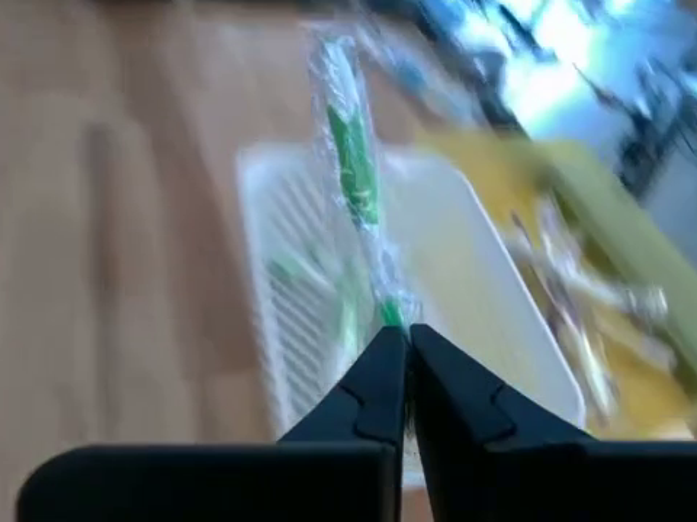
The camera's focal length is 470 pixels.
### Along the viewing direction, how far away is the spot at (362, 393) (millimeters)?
It's roughly 71 millimeters from the lens.

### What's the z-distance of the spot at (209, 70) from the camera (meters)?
Close to 0.456 meters.

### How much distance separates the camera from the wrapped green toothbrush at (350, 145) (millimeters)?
It's roughly 170 millimeters from the lens.

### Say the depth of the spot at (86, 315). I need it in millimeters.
Approximately 278 millimeters.

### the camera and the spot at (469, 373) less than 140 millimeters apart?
yes

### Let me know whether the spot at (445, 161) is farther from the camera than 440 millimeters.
no

